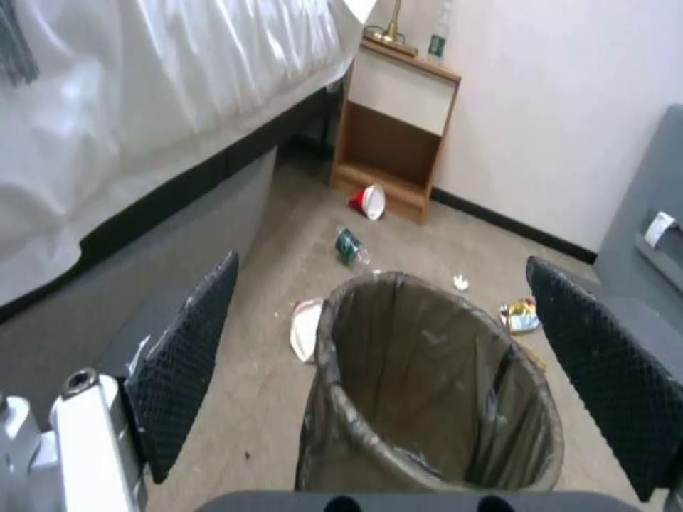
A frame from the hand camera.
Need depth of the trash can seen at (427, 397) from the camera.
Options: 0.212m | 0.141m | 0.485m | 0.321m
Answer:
0.485m
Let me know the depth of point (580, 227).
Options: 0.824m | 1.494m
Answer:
1.494m
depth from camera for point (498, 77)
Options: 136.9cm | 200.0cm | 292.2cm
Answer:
136.9cm
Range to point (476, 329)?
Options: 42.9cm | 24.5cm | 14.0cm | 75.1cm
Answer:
42.9cm
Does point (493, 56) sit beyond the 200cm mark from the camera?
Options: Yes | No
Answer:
No
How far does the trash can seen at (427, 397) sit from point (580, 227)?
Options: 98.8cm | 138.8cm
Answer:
138.8cm
